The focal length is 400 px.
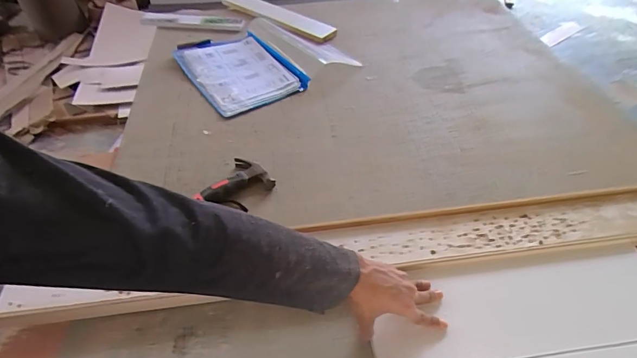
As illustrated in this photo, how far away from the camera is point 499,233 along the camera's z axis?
70.7 centimetres

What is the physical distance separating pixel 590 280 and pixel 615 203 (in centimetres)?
19.7

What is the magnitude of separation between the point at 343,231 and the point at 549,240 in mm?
353

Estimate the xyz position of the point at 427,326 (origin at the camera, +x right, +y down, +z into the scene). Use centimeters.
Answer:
(15.6, 21.2, 57.4)

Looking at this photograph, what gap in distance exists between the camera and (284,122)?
96.1 cm

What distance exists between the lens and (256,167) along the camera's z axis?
82.1 centimetres

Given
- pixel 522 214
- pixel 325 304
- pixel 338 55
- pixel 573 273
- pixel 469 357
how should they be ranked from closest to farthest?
pixel 325 304, pixel 469 357, pixel 573 273, pixel 522 214, pixel 338 55

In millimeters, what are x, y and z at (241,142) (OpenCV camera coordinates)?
(-174, -83, 910)

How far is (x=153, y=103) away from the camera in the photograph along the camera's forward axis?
42.19 inches

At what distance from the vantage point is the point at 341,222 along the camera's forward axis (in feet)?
2.376

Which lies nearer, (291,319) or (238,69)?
(291,319)

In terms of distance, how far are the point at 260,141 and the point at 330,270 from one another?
0.498 metres

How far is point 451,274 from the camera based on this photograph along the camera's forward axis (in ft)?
2.128

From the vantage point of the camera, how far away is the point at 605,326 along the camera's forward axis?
583mm

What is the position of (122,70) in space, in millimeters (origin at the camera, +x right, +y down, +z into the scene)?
(-1160, -645, 2381)

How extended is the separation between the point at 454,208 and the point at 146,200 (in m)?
0.558

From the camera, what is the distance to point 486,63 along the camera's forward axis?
3.617ft

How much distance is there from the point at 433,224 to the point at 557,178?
0.294 metres

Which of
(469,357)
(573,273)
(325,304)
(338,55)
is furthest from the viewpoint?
(338,55)

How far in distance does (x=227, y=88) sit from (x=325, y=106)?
271 millimetres

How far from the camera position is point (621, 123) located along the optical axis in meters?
0.912

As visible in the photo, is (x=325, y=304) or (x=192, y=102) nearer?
(x=325, y=304)

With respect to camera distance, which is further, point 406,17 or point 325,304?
point 406,17
